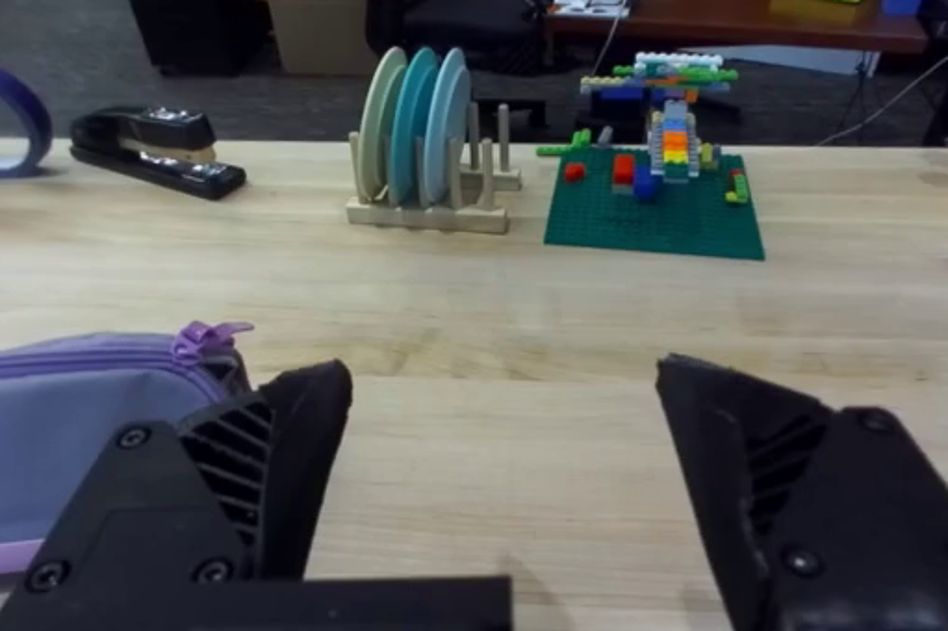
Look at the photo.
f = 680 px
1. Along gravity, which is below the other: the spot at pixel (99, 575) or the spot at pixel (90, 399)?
spot at pixel (90, 399)
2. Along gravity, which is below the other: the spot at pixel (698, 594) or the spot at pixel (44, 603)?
spot at pixel (698, 594)
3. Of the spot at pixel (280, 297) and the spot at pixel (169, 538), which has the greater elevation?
spot at pixel (169, 538)
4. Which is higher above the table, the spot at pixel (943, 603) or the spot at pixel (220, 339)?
spot at pixel (943, 603)
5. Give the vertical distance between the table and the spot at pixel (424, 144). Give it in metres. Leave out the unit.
0.07
